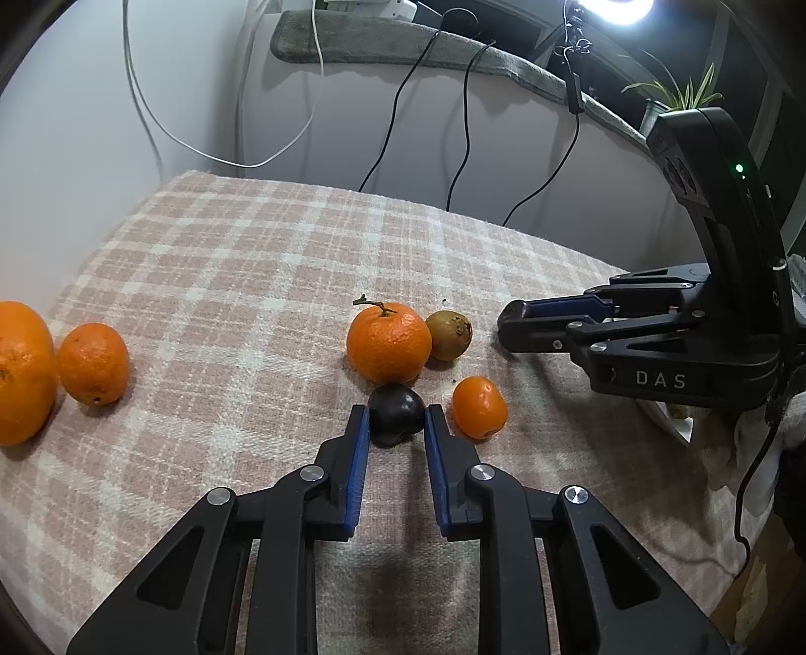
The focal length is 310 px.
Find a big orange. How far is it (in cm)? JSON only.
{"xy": [390, 339], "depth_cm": 12.3}
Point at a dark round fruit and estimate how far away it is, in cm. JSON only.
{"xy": [396, 408], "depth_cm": 11.6}
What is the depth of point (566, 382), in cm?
17.1
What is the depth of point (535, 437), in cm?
14.1
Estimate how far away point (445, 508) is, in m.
0.07
